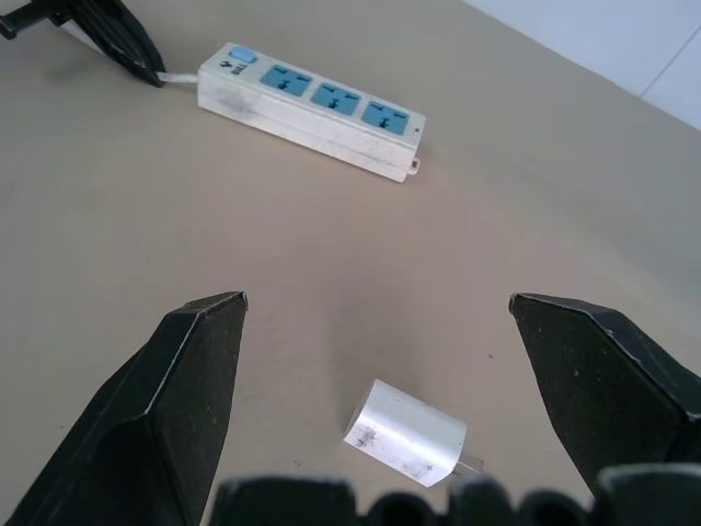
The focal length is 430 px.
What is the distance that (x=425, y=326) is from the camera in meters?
0.261

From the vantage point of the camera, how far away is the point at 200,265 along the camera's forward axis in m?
0.247

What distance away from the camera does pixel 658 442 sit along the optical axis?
0.197ft

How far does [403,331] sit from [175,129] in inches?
8.53

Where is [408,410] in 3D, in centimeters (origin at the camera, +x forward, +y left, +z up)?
(19.0, -2.9, -6.5)

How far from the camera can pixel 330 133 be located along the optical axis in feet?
1.074

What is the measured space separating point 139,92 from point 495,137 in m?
0.316

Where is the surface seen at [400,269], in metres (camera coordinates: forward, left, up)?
(0.284, -0.037, -0.005)

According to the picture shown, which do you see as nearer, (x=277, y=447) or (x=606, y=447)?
(x=606, y=447)

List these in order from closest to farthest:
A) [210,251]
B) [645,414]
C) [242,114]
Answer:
[645,414]
[210,251]
[242,114]

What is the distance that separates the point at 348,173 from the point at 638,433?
287 mm

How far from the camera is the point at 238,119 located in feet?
1.104

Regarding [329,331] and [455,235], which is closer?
[329,331]

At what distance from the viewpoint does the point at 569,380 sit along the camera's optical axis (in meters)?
0.080

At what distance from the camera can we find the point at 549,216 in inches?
14.27

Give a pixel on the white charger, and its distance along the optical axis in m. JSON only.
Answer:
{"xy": [405, 431], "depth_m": 0.185}

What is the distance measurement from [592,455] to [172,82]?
37.5cm

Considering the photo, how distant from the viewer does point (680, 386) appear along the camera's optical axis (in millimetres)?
60
